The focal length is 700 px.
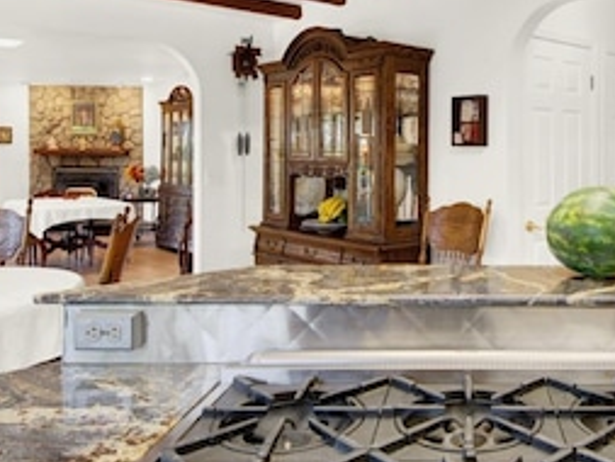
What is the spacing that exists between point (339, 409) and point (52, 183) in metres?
11.5

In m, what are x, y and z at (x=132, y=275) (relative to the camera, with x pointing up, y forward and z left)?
(-0.41, 7.93, 1.71)

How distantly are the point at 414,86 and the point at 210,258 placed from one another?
2.43 meters

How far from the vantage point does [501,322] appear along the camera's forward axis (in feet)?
4.54

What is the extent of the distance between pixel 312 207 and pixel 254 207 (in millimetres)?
1153

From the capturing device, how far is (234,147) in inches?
233

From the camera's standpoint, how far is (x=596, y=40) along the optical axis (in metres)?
4.31

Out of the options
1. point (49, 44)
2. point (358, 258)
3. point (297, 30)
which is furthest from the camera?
point (49, 44)

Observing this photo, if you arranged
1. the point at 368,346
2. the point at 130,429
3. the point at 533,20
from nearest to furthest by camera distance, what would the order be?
the point at 130,429 → the point at 368,346 → the point at 533,20

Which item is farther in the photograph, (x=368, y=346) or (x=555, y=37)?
(x=555, y=37)

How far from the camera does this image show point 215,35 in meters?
5.71

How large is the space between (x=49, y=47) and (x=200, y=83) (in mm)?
2696

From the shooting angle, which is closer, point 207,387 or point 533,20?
point 207,387

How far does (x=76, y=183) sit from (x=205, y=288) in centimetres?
1086

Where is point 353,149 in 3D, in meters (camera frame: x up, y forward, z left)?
(0.51, 4.35, -0.30)

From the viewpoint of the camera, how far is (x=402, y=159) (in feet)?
13.9

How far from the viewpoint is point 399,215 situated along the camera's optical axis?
14.1ft

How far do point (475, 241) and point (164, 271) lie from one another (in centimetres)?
491

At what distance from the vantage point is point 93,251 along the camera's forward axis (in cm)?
923

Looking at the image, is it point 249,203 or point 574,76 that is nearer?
point 574,76

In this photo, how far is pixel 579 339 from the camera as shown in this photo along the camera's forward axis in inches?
53.1

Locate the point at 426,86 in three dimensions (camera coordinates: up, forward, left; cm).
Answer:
(90, 422, -74)

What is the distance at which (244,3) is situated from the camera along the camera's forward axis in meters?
5.12
